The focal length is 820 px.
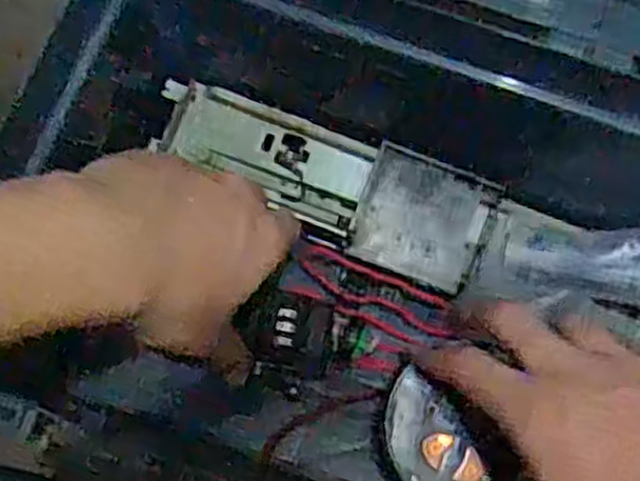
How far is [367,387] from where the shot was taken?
46.9 cm

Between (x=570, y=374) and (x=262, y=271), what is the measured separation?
144 millimetres

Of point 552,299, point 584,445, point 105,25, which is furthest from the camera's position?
point 552,299

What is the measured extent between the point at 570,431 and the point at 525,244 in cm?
14.4

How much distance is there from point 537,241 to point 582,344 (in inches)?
3.67

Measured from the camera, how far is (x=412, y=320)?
0.471 m

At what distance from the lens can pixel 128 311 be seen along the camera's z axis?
11.93 inches

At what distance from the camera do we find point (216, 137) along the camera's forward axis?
49.1cm

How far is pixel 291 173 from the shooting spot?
495 mm

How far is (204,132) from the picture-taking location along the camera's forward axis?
0.490 m

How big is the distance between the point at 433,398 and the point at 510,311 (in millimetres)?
87

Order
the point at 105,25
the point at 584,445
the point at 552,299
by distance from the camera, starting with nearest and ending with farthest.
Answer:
the point at 584,445
the point at 105,25
the point at 552,299

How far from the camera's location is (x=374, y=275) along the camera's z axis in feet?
1.567

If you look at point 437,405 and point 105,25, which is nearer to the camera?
point 105,25

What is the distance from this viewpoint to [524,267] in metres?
0.457

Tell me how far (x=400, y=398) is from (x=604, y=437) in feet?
0.497

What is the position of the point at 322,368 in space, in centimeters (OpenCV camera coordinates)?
(0.2, 7.4, 47.4)

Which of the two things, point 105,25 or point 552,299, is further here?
point 552,299

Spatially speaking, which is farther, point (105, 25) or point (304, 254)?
point (304, 254)

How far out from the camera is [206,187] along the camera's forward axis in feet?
1.137

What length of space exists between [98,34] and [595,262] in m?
0.284

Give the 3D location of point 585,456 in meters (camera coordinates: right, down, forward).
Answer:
(0.107, 0.087, 0.328)

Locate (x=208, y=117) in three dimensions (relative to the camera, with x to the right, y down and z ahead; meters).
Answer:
(-0.066, -0.073, 0.489)
